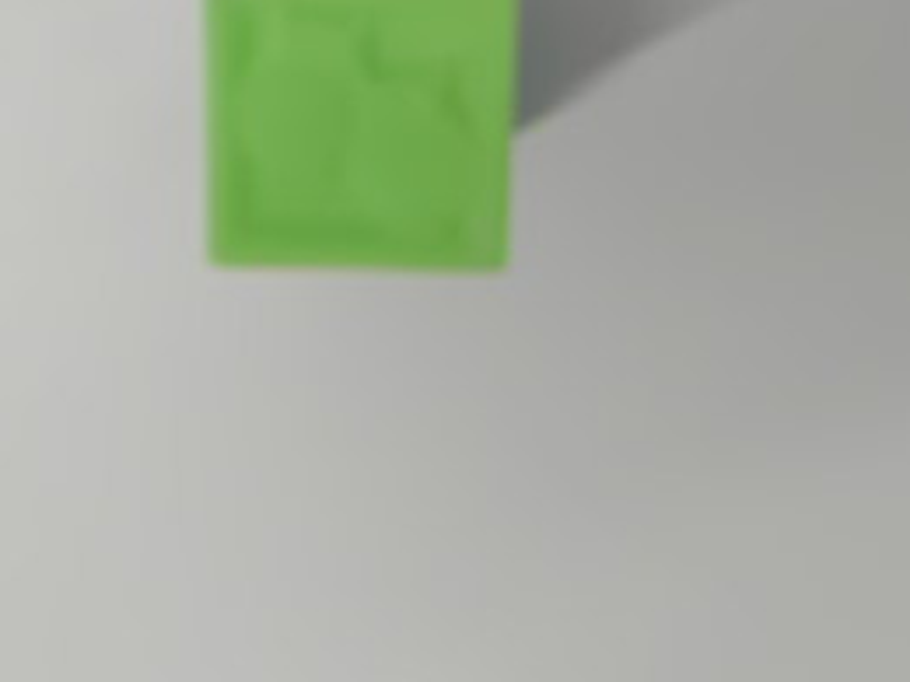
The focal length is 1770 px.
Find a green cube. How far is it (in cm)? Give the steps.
Pixel: (362, 47)
Endpoints: (211, 101), (512, 101)
Apparent size = 512 − 211 = 301 px
Physical size ≈ 5.2 cm
Depth = focal length × physical size / apparent size = 1770 × 5.2 / 301 = 30.6 cm
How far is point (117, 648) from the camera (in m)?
0.456
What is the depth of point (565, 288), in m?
0.427
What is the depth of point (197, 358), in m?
0.433
